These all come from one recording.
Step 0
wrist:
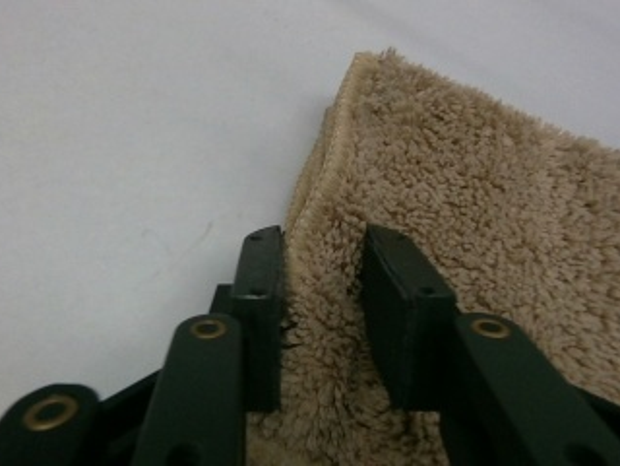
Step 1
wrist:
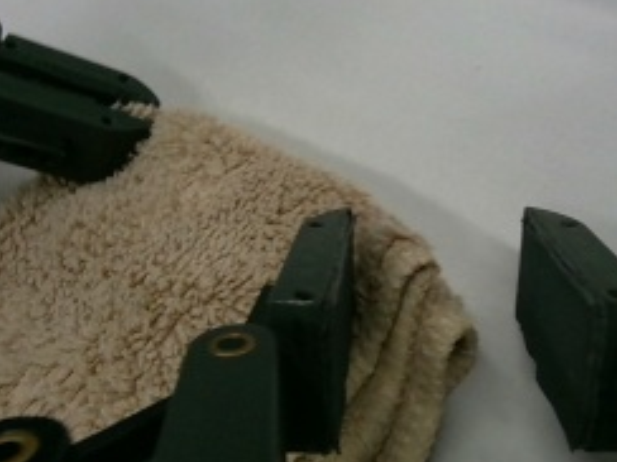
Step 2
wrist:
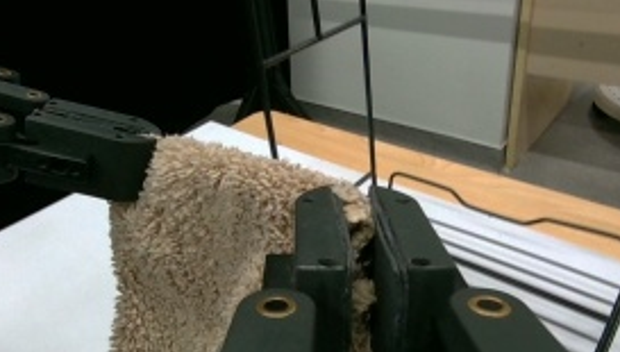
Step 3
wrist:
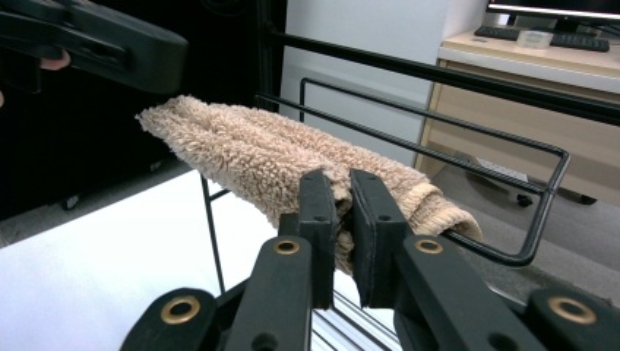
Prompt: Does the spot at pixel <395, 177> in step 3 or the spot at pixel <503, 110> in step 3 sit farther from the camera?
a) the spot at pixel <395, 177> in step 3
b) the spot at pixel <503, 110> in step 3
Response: b)

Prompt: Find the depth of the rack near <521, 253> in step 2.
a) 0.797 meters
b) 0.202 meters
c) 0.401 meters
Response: c)

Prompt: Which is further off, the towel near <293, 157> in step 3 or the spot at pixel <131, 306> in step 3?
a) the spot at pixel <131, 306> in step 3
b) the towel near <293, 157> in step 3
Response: a)

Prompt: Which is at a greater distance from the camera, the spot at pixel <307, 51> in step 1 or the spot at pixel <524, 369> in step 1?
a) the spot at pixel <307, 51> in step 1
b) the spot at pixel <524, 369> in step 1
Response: a)

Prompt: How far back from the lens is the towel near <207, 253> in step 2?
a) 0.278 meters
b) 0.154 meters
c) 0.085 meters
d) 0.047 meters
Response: b)

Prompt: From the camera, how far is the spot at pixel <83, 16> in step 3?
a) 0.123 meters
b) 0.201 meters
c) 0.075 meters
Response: a)

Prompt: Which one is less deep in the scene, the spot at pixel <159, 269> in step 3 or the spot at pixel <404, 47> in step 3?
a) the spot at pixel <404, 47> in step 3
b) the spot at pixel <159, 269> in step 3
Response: b)

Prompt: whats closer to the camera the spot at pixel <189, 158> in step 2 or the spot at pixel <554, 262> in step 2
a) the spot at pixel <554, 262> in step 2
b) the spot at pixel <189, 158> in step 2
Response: b)

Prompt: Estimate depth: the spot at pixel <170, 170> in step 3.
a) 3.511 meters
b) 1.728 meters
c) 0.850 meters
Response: b)

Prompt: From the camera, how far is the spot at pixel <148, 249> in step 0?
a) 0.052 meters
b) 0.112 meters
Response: b)

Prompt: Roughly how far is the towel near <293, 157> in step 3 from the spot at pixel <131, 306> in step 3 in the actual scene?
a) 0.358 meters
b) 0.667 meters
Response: a)

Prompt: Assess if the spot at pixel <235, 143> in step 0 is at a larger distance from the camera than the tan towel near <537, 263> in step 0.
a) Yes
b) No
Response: a)

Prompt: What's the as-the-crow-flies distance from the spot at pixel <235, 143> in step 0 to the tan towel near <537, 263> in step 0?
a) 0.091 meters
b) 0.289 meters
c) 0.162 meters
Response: a)

